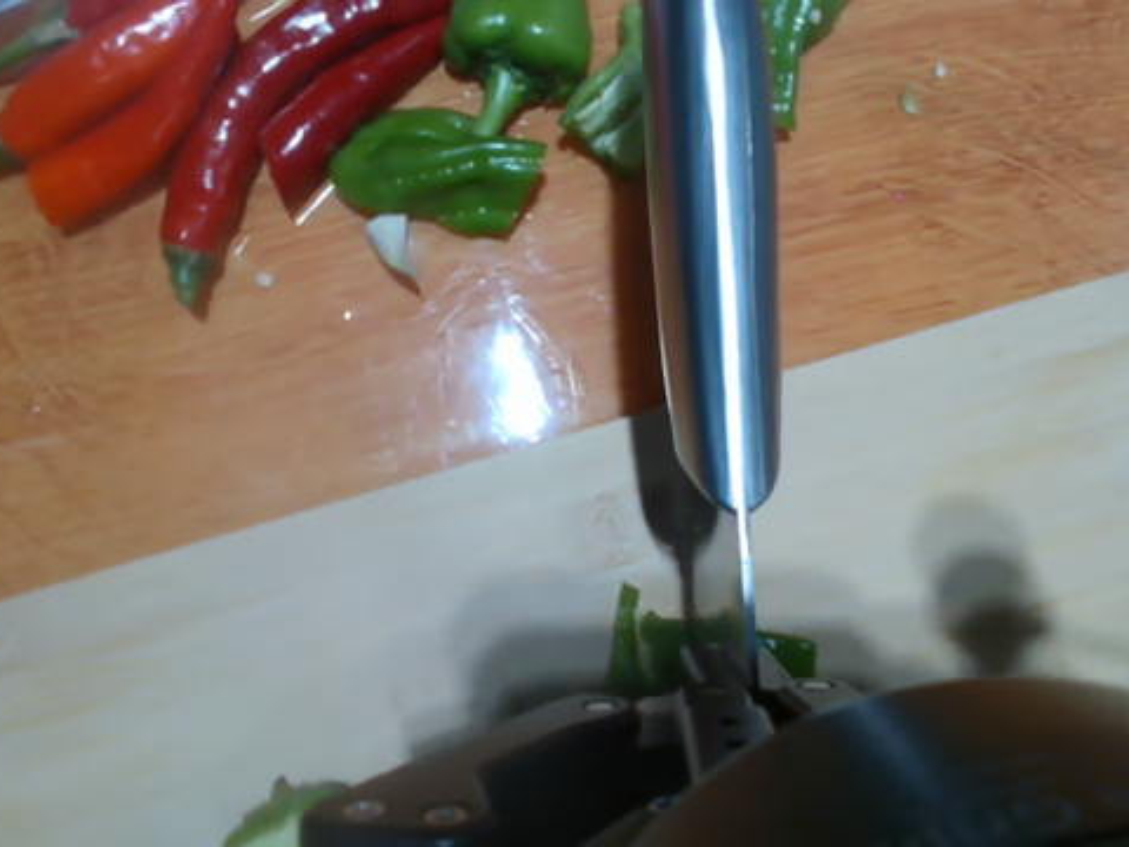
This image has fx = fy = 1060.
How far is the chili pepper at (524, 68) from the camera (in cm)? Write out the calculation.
True span ≈ 3.6 cm
Edges: (450, 68), (586, 68)
Span in pixels = 586 - 450 = 136 px
Depth = focal length × true span / span in pixels = 1060 × 3.6 / 136 = 28.1 cm
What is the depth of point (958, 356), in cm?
27.6
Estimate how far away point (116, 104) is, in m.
0.274
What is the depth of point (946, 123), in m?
0.295
